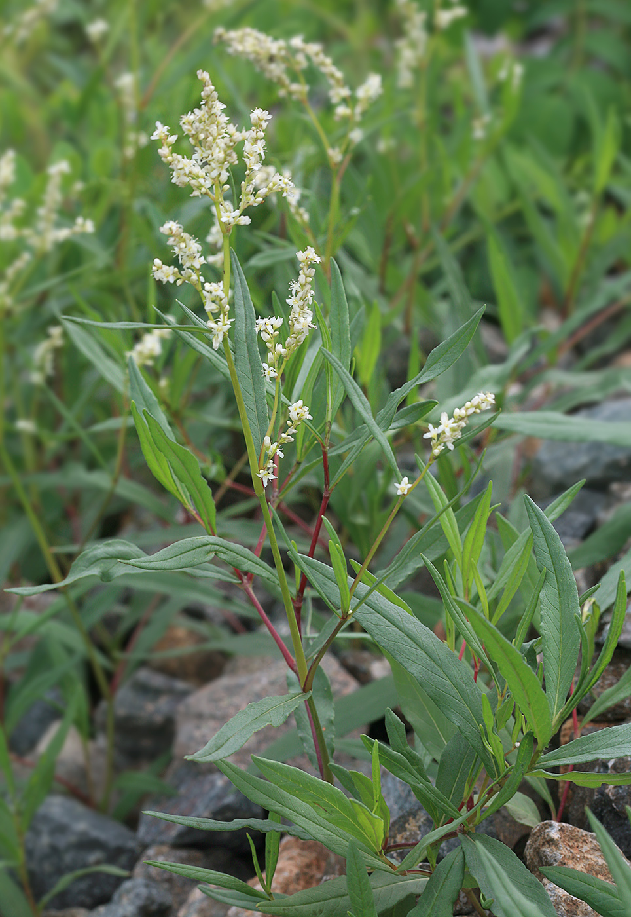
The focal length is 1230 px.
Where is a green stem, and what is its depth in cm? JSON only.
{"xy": [268, 519], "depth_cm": 48.9}
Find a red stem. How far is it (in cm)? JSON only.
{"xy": [270, 625], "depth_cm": 51.7}
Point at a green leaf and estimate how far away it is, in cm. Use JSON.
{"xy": [555, 610], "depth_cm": 50.7}
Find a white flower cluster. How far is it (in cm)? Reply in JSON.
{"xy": [220, 160], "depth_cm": 47.7}
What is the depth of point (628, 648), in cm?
62.0
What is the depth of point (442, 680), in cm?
50.0
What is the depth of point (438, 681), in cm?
50.0
